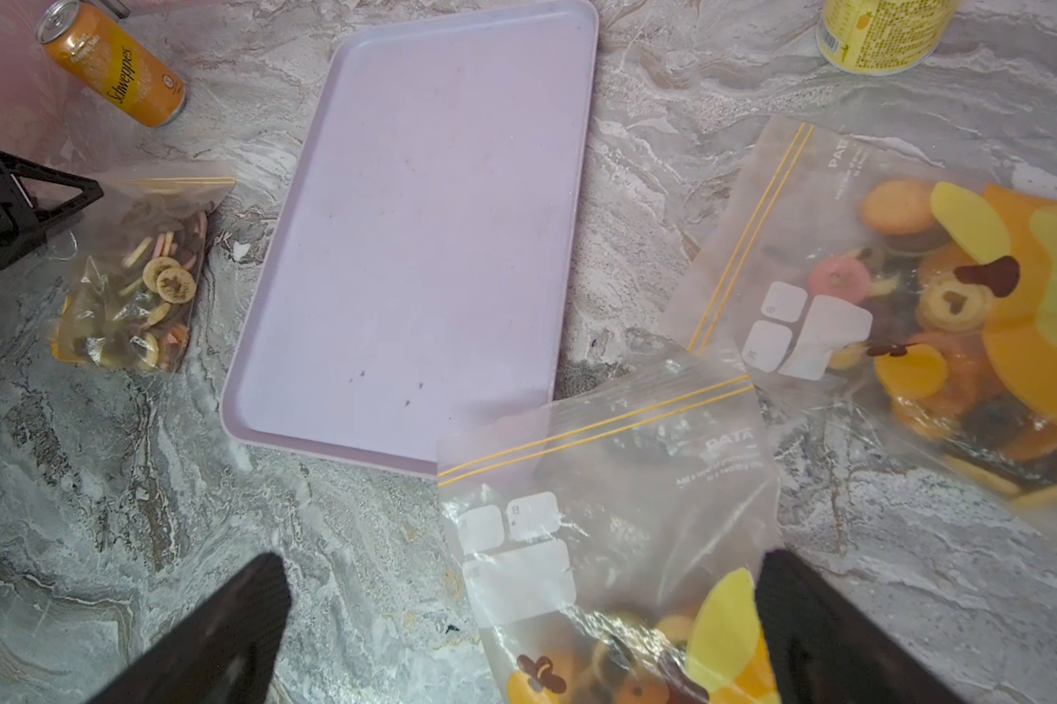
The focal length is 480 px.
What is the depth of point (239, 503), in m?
0.365
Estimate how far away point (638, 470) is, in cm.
25.5
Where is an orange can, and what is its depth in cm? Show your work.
Location: (91, 47)
Edge pixels: (92, 88), (131, 37)
Apparent span = sqrt((131 - 92)**2 + (88 - 37)**2) = 64 px
True span ~ 6.2 cm
Depth = focal length * true span / apparent span = 480 * 6.2 / 64 = 46.5 cm
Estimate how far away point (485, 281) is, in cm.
36.2
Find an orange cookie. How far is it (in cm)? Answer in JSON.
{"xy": [896, 209], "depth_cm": 28.0}
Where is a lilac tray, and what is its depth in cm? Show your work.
Location: (402, 328)
Edge pixels: (373, 464), (457, 14)
Apparent span = sqrt((457 - 373)**2 + (464 - 14)**2) = 458 px
True span ~ 38.3 cm
Depth = focal length * true span / apparent span = 480 * 38.3 / 458 = 40.1 cm
